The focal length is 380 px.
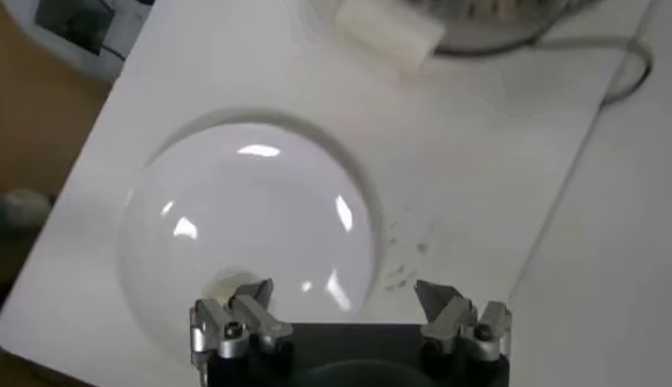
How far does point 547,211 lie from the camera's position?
536mm

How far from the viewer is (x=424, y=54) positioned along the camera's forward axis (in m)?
0.309

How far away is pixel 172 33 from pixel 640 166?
2.168ft

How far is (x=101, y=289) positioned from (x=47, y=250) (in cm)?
7.9

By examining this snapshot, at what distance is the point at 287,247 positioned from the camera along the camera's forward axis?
489mm

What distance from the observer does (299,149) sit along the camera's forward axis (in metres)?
0.470

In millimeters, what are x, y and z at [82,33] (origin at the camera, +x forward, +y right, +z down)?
(937, -633, -397)

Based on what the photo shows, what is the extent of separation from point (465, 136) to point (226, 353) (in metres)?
0.456

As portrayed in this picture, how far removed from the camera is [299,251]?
49.1 centimetres

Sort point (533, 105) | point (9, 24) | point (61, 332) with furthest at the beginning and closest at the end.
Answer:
point (9, 24)
point (533, 105)
point (61, 332)

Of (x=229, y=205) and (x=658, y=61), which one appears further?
(x=658, y=61)

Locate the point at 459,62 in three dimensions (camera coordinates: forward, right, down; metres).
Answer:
(0.515, 0.165, -0.174)

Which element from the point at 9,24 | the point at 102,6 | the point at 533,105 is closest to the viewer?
the point at 533,105

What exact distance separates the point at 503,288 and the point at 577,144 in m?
0.226

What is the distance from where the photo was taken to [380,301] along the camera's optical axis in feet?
1.684

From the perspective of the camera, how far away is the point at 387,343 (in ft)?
0.506

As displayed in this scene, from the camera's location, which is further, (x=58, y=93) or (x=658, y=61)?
(x=58, y=93)

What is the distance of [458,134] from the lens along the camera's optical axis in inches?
20.39

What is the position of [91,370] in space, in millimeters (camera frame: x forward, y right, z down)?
(466, -309, 223)

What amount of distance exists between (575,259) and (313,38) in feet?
1.548

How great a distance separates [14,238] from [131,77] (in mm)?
989

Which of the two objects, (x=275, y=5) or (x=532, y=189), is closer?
(x=275, y=5)

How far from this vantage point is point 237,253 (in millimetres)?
481
